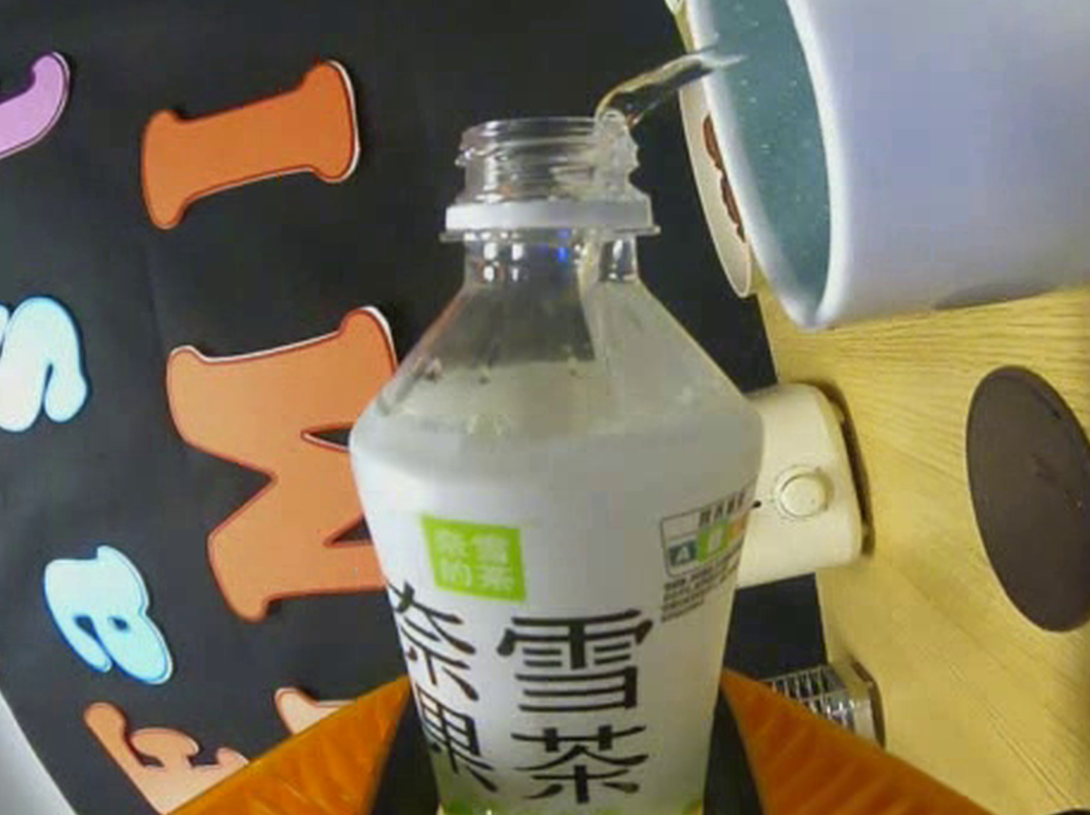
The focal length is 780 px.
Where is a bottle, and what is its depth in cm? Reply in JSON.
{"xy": [556, 582], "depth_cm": 9.1}
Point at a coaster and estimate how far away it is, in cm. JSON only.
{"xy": [1041, 499], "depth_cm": 20.5}
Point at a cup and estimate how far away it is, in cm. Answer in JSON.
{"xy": [1048, 82], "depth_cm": 7.2}
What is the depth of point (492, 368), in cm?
9.7
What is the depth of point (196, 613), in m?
0.802
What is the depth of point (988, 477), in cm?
24.2
